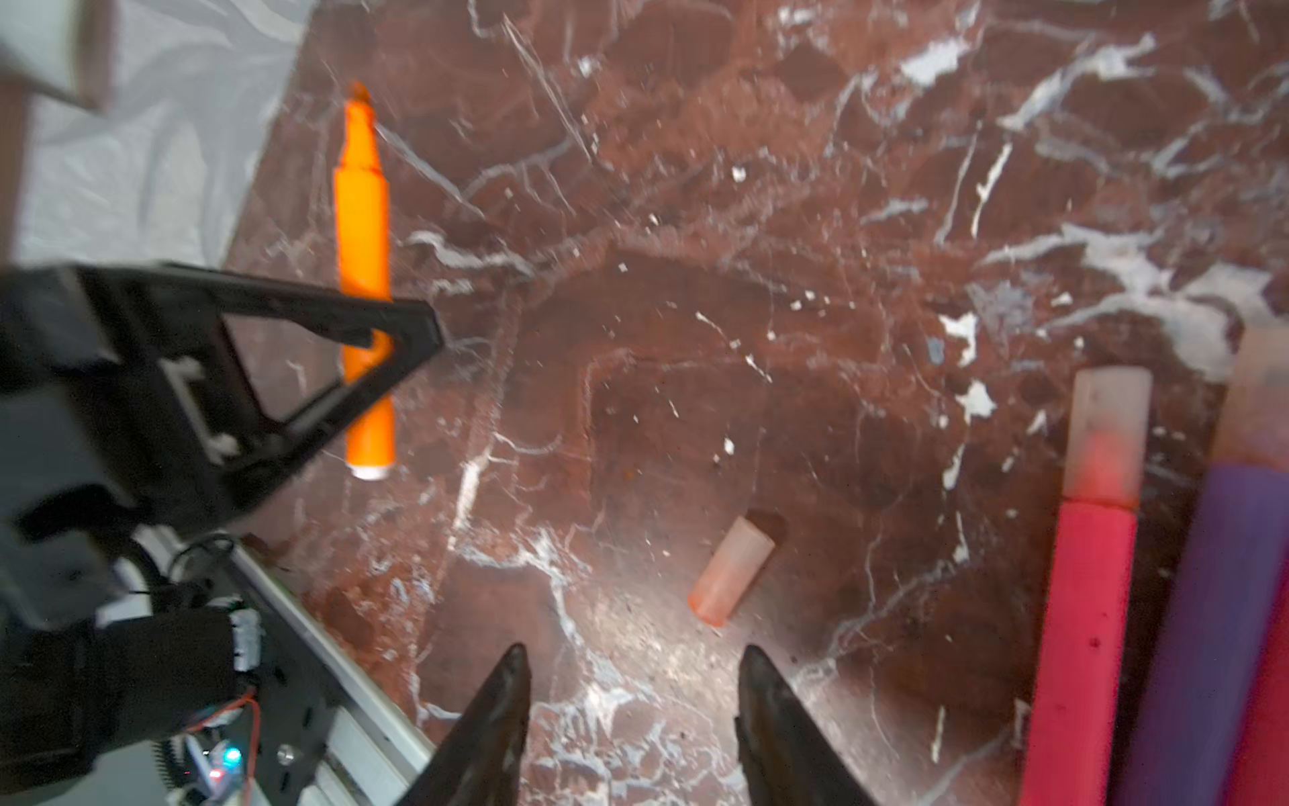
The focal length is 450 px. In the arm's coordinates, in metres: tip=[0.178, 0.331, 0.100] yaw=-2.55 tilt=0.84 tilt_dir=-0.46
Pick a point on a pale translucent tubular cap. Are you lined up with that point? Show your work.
Pale translucent tubular cap: at (732, 571)
Spot straight below the gripper: (727, 605)
Gap right in the picture ≈ 0.002 m
Gap up in the picture ≈ 0.011 m
Picture right, in the arm's axes = (cos(yaw), sin(yaw)) = (cos(-2.55), sin(-2.55)) = (-0.830, -0.558)
Picture up, in the arm's axes = (-sin(yaw), cos(yaw)) = (0.558, -0.830)
Move = gap right × picture right + gap up × picture up = 0.002 × (-0.830, -0.558) + 0.011 × (0.558, -0.830) = (0.004, -0.010) m
Target = tip + move = (0.178, 0.331) + (0.004, -0.010) = (0.182, 0.321) m
Distance to move = √(0.004² + (-0.010)²) = 0.011 m
Lined up (within 0.02 m)? 0.011 < 0.02, so yes
